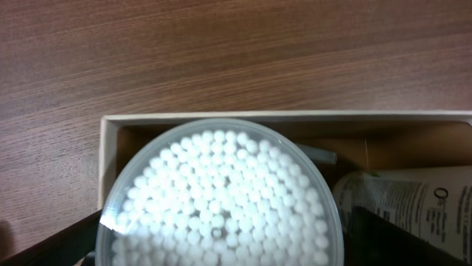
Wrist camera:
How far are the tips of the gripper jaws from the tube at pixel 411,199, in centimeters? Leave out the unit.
8.5
